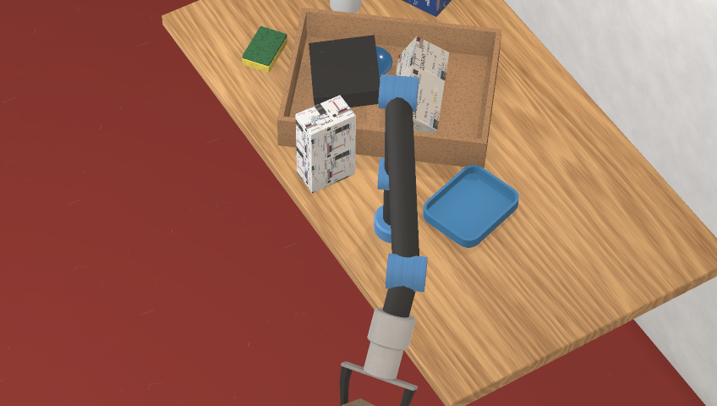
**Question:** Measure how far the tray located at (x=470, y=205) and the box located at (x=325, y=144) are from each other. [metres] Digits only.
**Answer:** 0.30

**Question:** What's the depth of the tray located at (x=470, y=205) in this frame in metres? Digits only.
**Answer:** 3.76

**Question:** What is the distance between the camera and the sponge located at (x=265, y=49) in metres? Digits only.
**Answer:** 3.97

